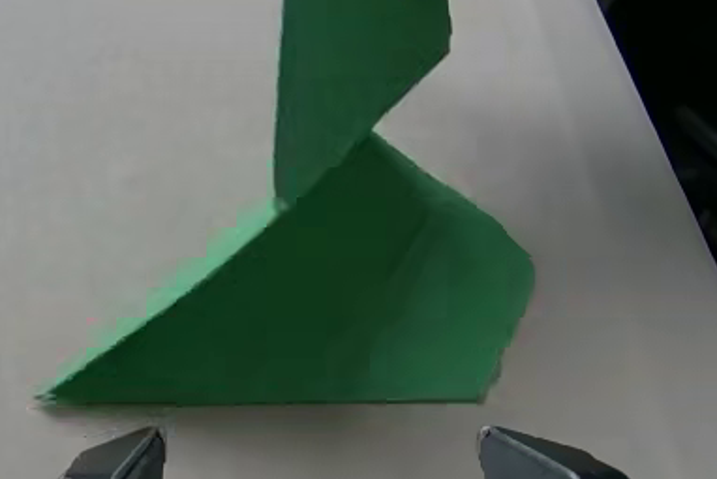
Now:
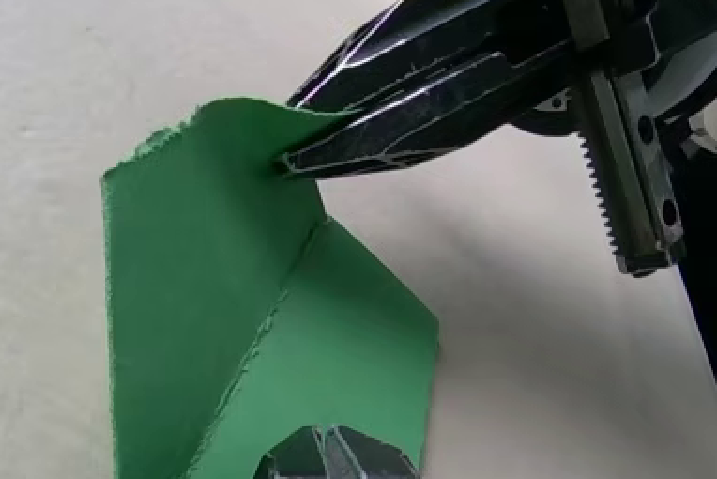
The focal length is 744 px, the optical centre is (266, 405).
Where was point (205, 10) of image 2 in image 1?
[164, 10]
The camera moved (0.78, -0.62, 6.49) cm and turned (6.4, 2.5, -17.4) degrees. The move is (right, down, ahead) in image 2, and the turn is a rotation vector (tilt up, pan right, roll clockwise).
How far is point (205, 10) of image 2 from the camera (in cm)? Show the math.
In image 1: (164, 10)
Lens distortion: small
Without the rotation = (164, 10) rotated by (-6.4, -2.5, 17.4) degrees = (242, 93)
Shift in y = 93 - 10 = 83 px
Pixels from centre = 93 - 405 = -312 px
Depth = (focal length × move down - pixels from centre × move ahead) / shift = (744 × (-0.62) - (-312) × 6.49) / 83 = (-461.28 - (-2024.88)) / 83 = 1563.6 / 83 = 18.8 cm
